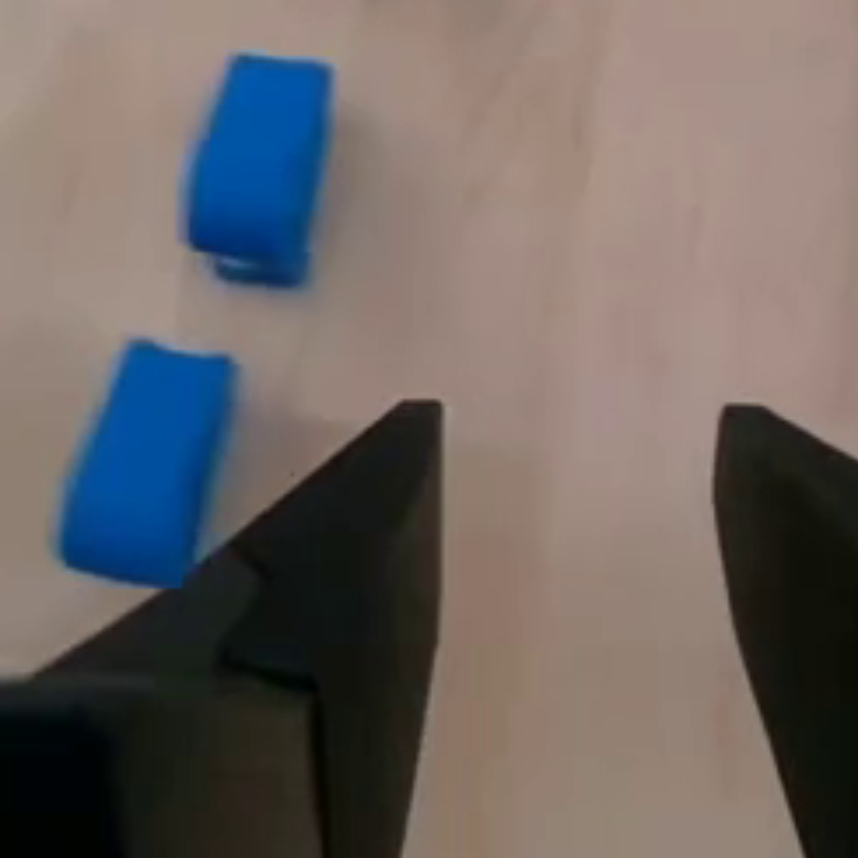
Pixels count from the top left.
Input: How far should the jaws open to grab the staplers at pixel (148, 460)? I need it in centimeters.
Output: Something like 2.1 cm.
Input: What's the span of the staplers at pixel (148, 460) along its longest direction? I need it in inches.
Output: That's around 1.4 in.
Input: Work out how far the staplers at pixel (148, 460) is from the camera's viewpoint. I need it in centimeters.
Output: 17.5 cm from the camera.
